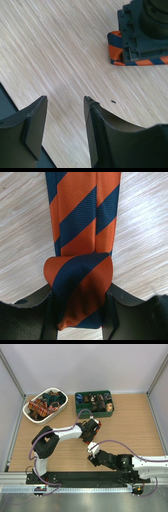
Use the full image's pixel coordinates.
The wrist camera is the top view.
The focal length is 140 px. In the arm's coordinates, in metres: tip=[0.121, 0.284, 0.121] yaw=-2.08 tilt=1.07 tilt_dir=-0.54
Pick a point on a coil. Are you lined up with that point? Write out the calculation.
Coil: at (114, 49)
Where the gripper would land if it went straight down: (63, 104)
Gap right in the image ≈ 0.087 m
Gap up in the image ≈ 0.094 m
Image right, in the arm's axes = (cos(yaw), sin(yaw)) = (cos(-2.08), sin(-2.08)) = (-0.487, -0.873)
Image up, in the arm's axes = (-sin(yaw), cos(yaw)) = (0.873, -0.487)
Move = gap right * image right + gap up * image up = 0.087 * (-0.487, -0.873) + 0.094 * (0.873, -0.487) = (0.040, -0.122) m
Target = tip + move = (0.121, 0.284) + (0.040, -0.122) = (0.161, 0.162) m
Length of the move = sqrt(0.040^2 + (-0.122)^2) = 0.128 m
Lined up (within 0.02 m)? 0.128 >= 0.02, so no
